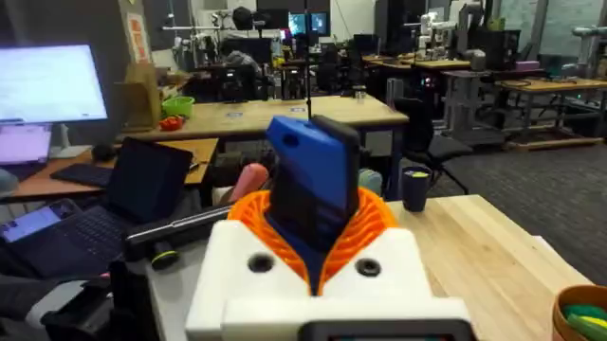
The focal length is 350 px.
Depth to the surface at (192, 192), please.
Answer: Around 4.2 ft
